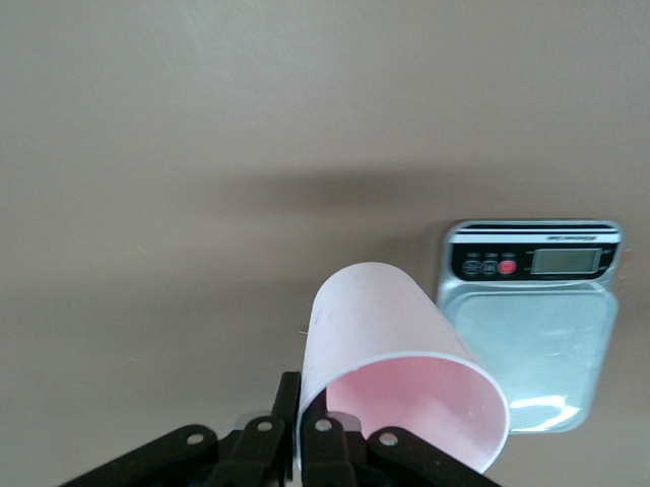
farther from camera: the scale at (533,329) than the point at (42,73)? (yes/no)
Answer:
Yes
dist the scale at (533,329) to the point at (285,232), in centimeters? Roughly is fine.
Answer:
22 cm
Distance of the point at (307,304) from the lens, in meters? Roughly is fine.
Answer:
0.34 m
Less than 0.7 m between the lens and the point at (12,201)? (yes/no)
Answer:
Yes
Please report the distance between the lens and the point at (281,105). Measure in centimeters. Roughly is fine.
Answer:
28 cm
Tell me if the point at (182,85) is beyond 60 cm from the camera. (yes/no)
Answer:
No
